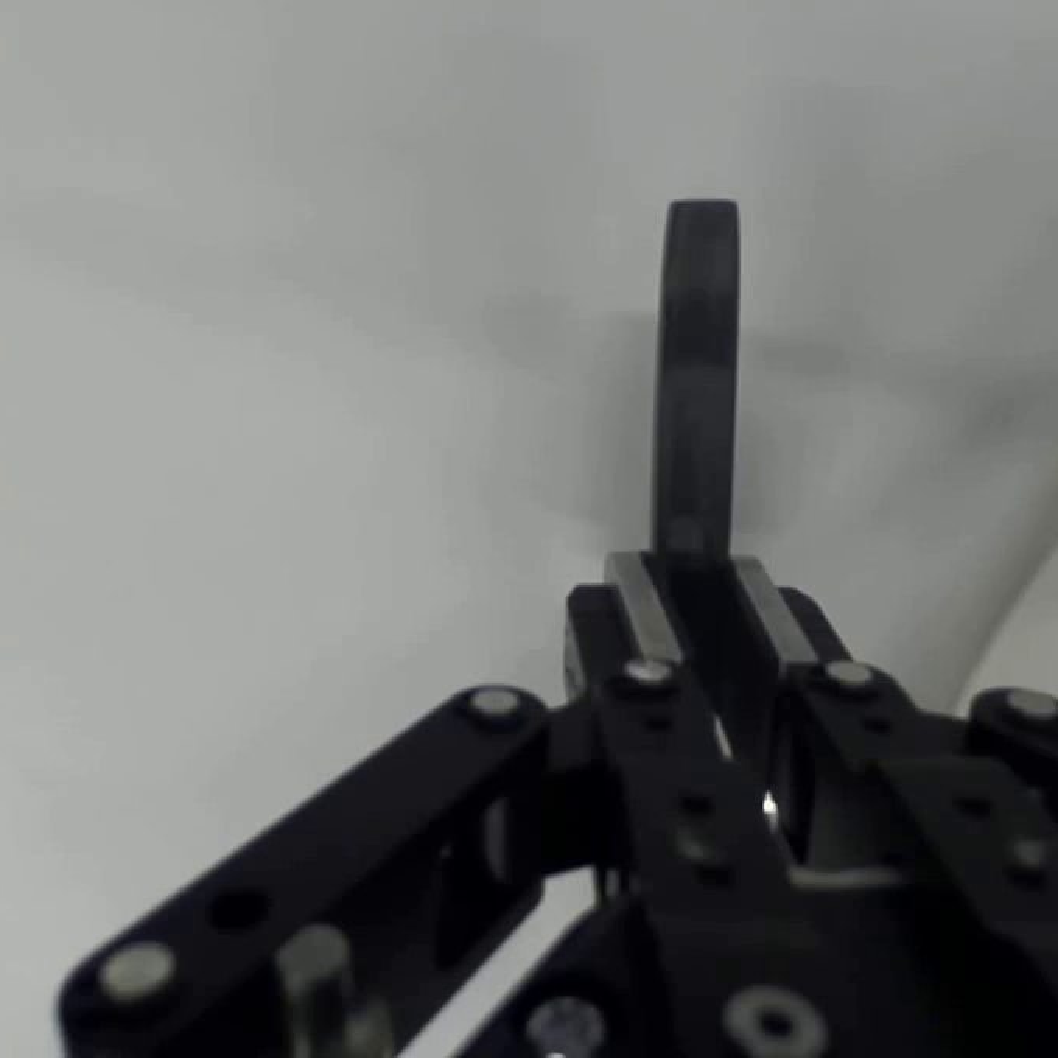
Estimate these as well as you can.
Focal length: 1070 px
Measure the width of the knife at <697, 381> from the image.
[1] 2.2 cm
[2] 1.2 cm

2

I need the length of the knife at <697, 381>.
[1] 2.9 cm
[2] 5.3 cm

2

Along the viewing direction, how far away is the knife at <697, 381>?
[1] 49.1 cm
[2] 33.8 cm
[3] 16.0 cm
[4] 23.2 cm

3

